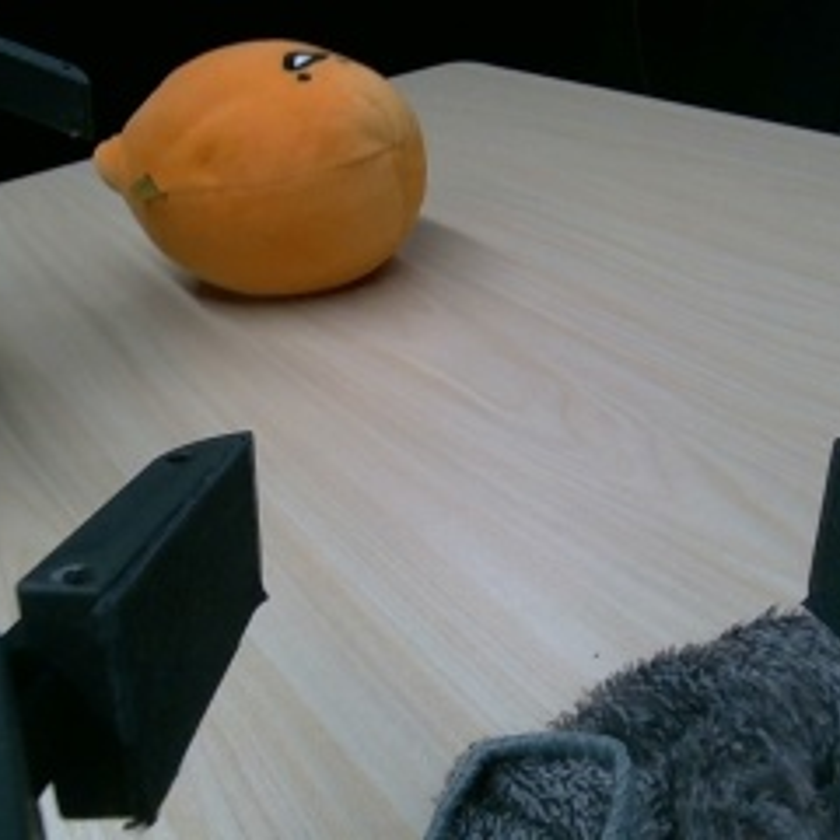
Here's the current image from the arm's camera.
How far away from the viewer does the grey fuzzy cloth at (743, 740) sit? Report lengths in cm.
14.0 cm
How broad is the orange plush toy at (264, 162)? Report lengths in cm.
12.0 cm
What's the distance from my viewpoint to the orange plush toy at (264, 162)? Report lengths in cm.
31.7 cm
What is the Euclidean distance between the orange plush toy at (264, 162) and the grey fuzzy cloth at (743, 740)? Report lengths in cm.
27.8 cm
